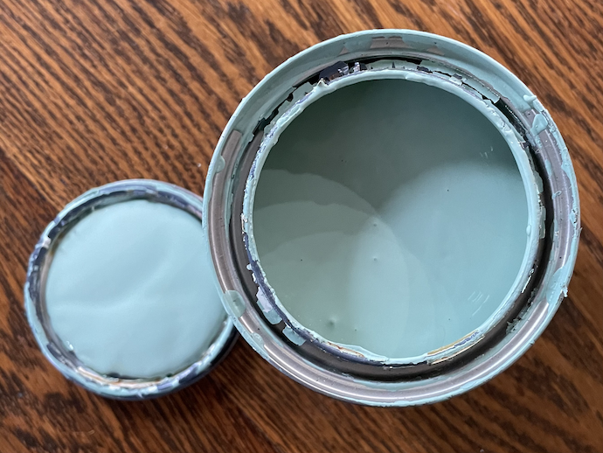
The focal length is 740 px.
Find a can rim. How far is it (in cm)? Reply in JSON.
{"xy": [555, 216], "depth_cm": 21.8}
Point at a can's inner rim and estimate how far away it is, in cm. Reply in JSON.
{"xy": [521, 166], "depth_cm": 20.4}
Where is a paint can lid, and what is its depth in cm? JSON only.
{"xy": [138, 288], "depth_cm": 28.6}
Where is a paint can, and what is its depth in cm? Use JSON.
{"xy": [528, 158], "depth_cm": 20.7}
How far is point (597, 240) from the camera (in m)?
0.28
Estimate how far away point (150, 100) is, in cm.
28.7
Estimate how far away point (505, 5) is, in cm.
27.8
